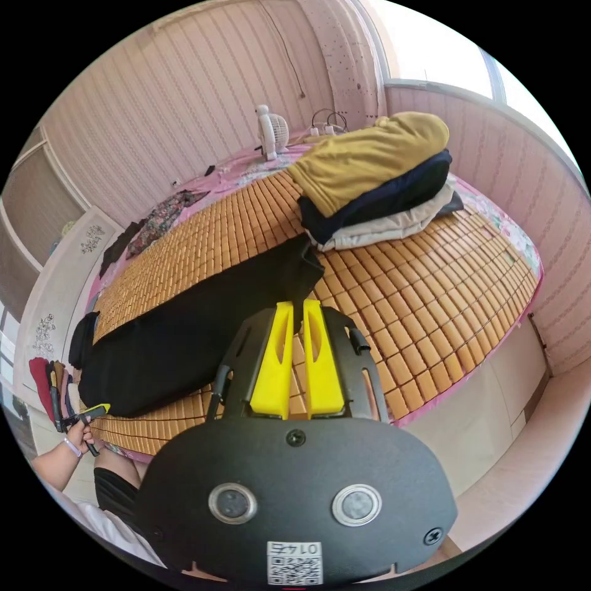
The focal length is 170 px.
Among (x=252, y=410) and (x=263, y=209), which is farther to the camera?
(x=263, y=209)

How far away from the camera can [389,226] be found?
0.273 m

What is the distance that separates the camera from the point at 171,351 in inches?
11.24

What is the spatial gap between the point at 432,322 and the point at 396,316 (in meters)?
0.057

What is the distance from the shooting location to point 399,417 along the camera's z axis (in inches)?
6.29

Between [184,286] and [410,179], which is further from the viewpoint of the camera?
[184,286]

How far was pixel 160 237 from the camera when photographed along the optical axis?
675mm

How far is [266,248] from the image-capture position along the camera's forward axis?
37.2 centimetres

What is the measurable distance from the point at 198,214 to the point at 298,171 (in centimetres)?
57.4

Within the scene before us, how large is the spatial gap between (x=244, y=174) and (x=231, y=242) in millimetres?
583

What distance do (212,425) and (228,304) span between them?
0.929ft

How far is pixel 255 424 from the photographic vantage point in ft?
0.150

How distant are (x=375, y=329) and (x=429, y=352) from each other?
8.3 centimetres

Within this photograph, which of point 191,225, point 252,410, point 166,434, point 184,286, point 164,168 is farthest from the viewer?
point 164,168

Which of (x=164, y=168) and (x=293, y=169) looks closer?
(x=293, y=169)

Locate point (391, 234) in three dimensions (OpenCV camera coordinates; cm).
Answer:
(17.4, -11.2, 27.9)

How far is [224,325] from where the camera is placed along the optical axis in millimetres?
287

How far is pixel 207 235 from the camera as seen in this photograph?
0.496 m

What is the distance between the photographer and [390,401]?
0.563 ft

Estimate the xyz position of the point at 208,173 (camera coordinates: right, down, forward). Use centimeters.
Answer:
(-65.4, -91.7, 103.5)

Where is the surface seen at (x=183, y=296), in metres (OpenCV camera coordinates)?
(-0.261, 0.001, 0.360)

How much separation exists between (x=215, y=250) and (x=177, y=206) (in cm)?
62.5

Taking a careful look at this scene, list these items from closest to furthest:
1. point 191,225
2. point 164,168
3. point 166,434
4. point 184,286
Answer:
point 166,434
point 184,286
point 191,225
point 164,168
